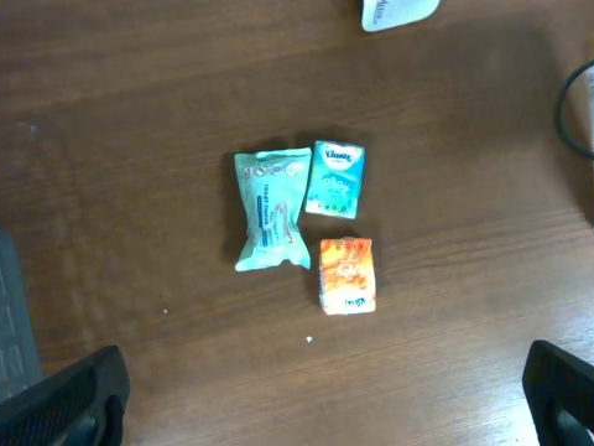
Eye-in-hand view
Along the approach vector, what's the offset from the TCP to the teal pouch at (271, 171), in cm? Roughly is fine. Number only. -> 31
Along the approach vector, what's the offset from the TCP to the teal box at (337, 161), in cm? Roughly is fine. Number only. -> 33
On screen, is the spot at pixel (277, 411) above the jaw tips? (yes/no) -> no
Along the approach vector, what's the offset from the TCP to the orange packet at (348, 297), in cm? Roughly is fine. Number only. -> 26
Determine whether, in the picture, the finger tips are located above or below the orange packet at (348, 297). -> below
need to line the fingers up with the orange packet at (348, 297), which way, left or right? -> right
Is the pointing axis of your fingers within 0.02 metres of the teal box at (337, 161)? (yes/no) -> no
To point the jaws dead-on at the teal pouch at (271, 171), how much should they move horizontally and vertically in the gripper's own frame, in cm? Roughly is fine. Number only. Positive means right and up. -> [-6, -6]
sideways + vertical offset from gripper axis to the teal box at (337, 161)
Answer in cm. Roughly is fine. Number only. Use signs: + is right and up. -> [1, -5]
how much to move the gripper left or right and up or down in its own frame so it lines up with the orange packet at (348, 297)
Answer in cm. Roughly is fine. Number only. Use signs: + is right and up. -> [2, -17]
